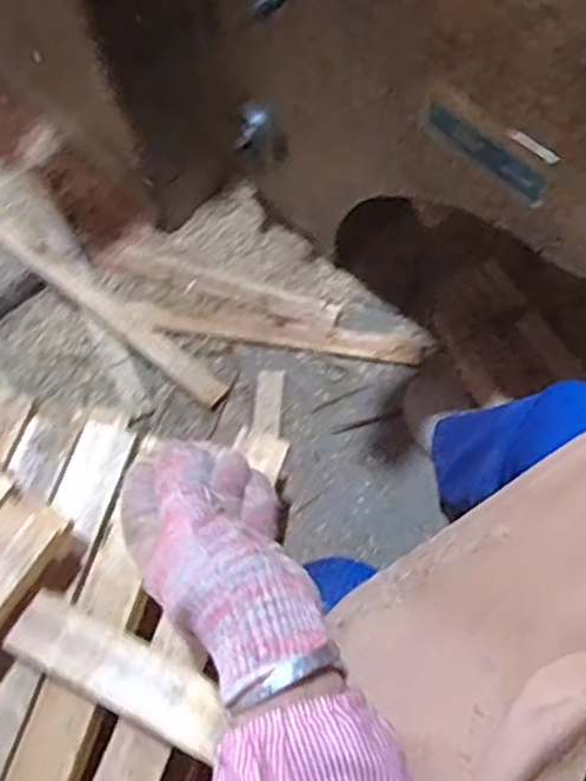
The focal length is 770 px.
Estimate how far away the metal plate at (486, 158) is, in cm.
76.8
